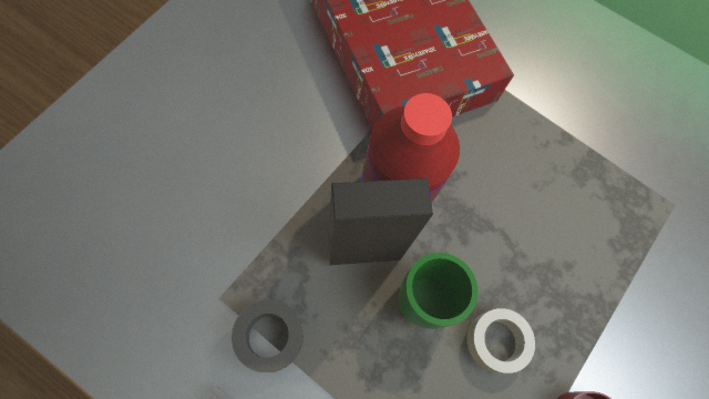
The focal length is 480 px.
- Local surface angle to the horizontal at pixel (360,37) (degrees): 0
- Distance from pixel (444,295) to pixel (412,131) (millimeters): 163
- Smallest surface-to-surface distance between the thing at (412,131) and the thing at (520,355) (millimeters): 93
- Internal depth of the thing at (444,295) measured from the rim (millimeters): 56
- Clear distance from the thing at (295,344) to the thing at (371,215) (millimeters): 48
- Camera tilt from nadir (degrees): 20
